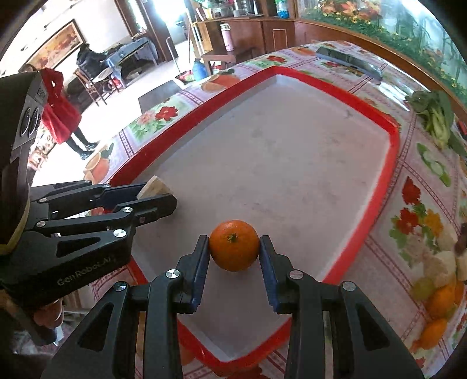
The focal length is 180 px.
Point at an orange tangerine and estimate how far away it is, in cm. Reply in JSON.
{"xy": [234, 245], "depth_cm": 10.3}
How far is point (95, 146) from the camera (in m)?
1.65
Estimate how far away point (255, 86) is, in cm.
22.1
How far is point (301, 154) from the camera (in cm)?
16.7
